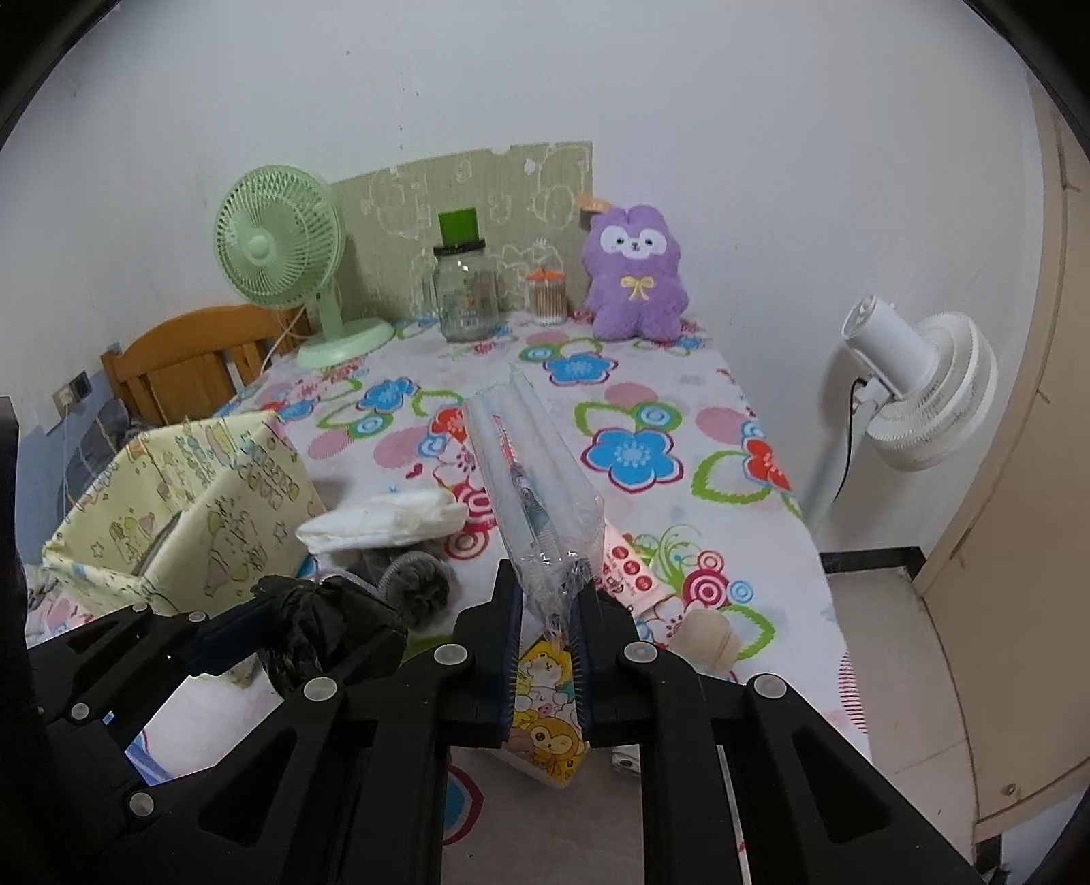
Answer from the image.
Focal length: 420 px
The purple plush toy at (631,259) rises 14.9 cm from the work surface.
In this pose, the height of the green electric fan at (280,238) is 29.6 cm.
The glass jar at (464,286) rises 13.1 cm from the work surface.
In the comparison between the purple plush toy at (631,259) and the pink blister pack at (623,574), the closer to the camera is the pink blister pack.
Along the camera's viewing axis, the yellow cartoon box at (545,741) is 14.3 cm out.
